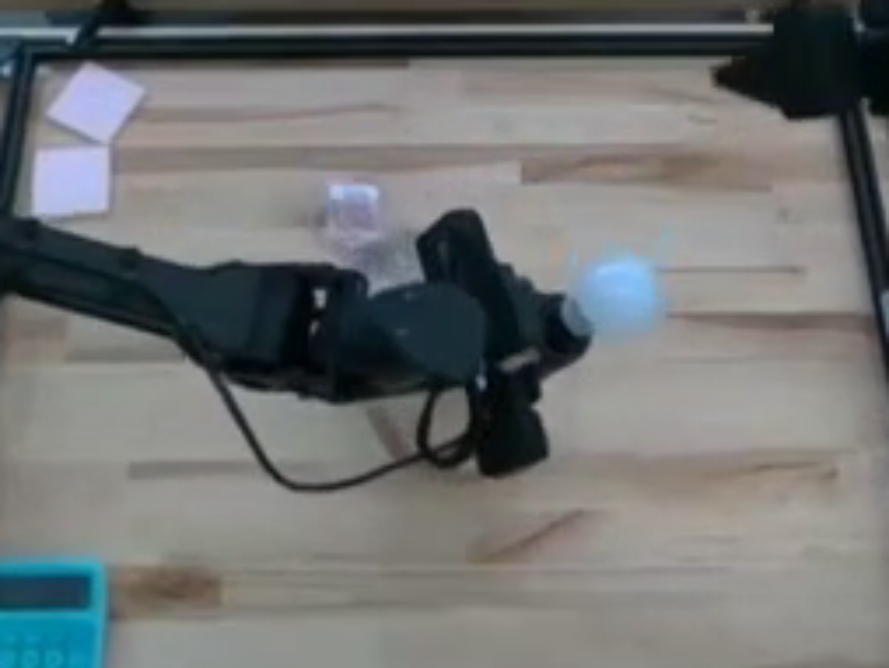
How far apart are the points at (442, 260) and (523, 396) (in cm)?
11.3
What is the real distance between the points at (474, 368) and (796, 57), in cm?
30.2
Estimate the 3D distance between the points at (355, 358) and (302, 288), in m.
0.058
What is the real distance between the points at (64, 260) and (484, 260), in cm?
26.6
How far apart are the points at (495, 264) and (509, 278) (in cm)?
1.5
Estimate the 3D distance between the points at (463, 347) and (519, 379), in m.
0.124
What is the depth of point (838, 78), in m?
0.572
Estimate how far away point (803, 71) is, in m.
0.568
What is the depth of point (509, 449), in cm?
75.0
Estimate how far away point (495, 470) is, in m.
0.769
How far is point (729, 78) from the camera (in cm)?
65.4
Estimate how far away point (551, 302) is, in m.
0.838
